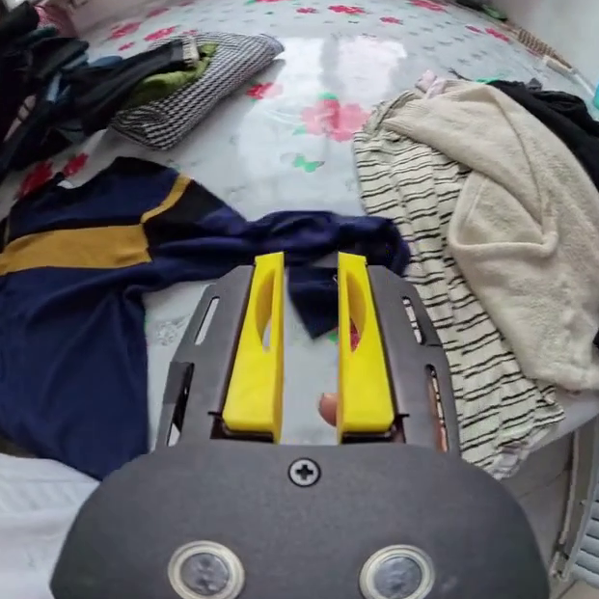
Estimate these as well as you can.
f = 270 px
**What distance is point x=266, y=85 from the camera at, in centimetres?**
around 65.2cm

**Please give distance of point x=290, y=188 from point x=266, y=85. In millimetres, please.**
around 437mm

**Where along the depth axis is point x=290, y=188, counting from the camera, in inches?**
around 20.9in

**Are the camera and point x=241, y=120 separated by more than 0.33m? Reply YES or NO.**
YES

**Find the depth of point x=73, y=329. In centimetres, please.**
around 43.3cm

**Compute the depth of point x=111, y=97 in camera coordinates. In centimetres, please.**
around 46.6cm

